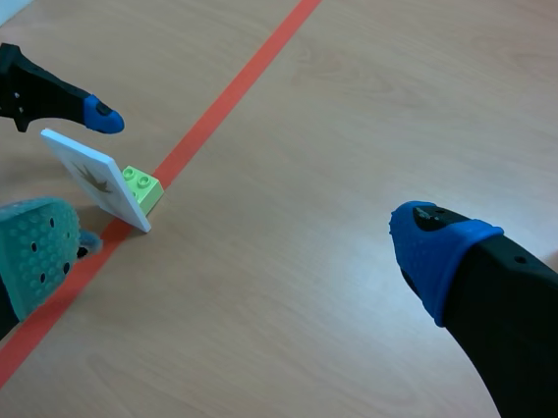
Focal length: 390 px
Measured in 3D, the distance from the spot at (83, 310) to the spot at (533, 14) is 20.4 inches.
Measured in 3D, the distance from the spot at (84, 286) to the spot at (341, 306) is 7.9 inches.
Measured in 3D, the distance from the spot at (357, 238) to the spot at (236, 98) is 7.1 inches.
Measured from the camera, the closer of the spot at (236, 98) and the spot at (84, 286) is the spot at (84, 286).
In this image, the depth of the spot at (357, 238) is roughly 12.1 inches.
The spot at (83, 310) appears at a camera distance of 11.5 inches.
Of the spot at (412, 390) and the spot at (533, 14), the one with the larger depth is the spot at (533, 14).
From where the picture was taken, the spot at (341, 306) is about 11.3 inches away.
